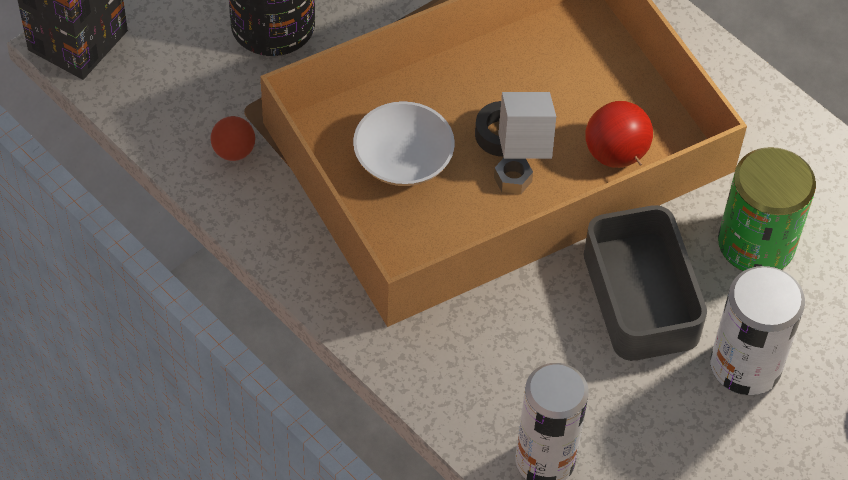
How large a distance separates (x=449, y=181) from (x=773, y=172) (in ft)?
1.03

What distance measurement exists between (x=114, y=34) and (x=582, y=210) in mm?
507

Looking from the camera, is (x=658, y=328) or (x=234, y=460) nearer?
(x=234, y=460)

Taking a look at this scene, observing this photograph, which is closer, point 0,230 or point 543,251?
point 0,230

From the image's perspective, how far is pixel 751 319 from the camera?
181.3 cm

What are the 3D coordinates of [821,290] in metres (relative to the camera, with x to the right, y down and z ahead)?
(0.371, 0.047, 1.975)

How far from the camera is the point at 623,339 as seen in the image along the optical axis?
190.4cm

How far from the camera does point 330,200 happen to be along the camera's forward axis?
1.95 meters

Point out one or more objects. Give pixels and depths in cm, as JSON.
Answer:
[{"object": "block", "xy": [527, 125], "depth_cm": 197.8}]

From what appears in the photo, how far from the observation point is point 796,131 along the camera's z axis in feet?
6.81

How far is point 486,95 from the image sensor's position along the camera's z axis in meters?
2.08

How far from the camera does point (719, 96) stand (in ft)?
6.57

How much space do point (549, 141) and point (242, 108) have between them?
0.31m

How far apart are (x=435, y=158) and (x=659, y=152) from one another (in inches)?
8.60

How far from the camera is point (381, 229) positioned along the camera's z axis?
2.00 m

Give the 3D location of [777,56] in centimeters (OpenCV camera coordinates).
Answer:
(52.7, -27.4, 315.6)

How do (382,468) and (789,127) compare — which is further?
(382,468)

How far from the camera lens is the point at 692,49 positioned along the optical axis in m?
2.13
